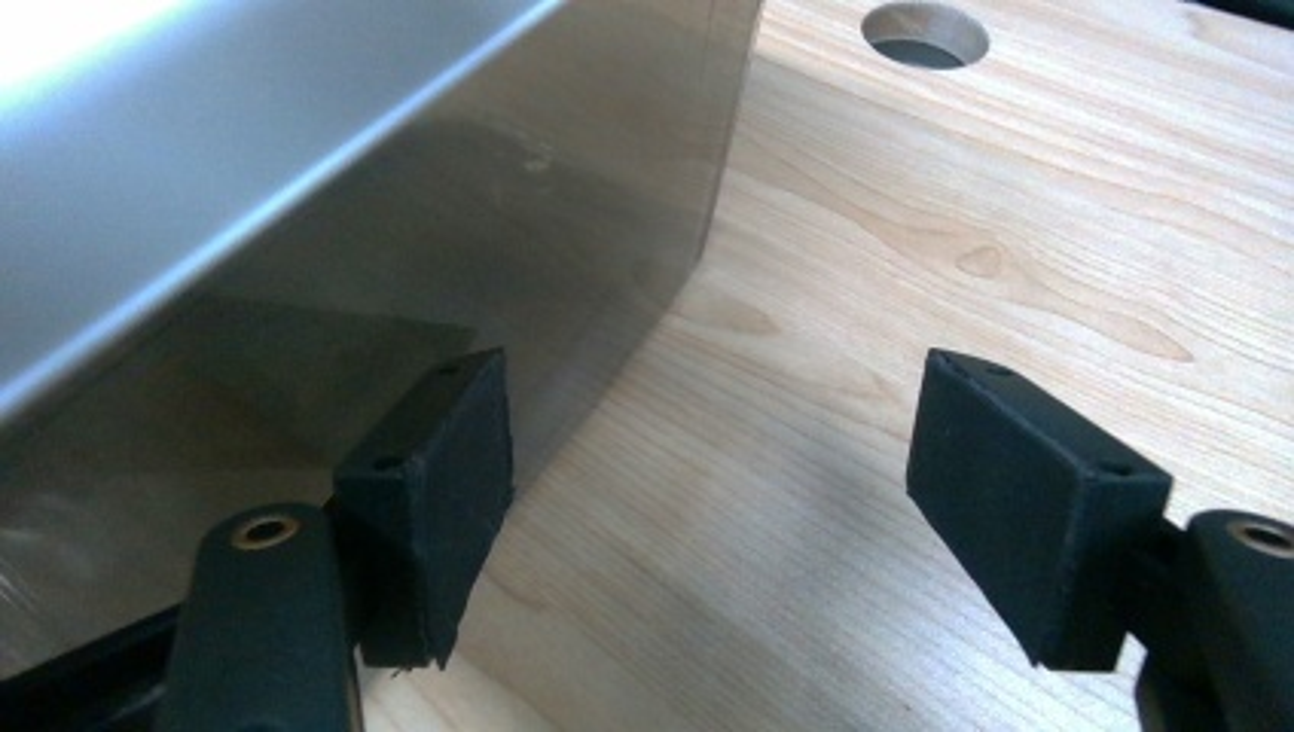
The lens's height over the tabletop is 14.8cm.
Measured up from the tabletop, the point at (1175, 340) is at 0.0cm.
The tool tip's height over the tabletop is 5.0cm.
